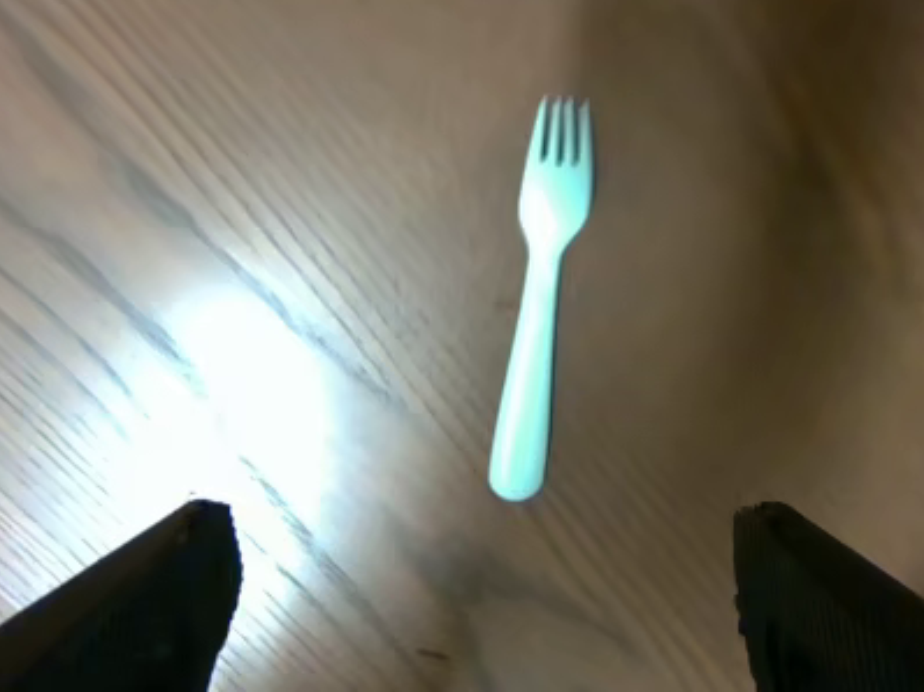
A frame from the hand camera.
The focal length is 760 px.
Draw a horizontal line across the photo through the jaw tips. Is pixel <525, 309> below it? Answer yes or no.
No.
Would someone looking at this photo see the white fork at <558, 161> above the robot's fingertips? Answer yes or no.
Yes.
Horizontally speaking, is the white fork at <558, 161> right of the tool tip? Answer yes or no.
Yes.
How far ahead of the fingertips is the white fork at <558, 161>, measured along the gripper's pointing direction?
20.3 cm.
